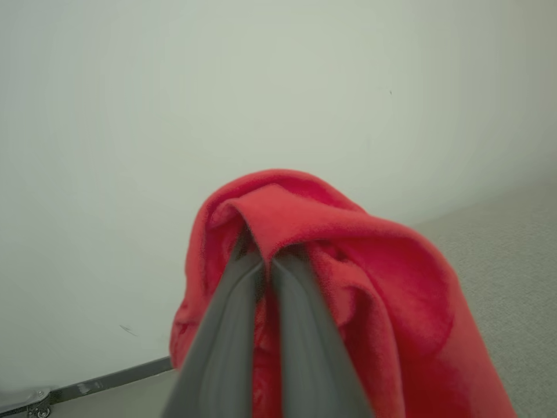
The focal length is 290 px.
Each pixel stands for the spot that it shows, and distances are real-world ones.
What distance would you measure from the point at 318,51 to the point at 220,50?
0.223 m

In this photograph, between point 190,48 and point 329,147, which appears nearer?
point 190,48

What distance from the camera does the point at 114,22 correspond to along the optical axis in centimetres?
60.1

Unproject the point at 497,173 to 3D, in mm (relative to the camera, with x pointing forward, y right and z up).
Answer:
(852, 610, 96)

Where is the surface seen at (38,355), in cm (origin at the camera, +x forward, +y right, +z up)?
(73.8, -70.0, -42.6)

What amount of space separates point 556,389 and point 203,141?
0.689 meters

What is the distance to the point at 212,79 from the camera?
2.174ft

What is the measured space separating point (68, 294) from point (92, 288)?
2.62 inches

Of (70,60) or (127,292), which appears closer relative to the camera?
(70,60)

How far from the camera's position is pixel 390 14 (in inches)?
27.40

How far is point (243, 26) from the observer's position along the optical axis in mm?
648

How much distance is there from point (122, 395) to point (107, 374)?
82 mm

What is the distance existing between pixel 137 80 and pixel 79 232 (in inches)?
15.65

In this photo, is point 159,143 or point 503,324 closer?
point 503,324

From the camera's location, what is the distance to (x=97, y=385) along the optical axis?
0.793 meters

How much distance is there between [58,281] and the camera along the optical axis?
70.6 centimetres

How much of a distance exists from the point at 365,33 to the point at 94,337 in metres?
1.061

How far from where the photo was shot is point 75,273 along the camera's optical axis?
71.1cm

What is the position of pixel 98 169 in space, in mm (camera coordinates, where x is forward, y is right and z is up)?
(664, -432, 96)

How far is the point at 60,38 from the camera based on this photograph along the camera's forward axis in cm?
58.8

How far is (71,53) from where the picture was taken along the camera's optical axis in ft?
1.965
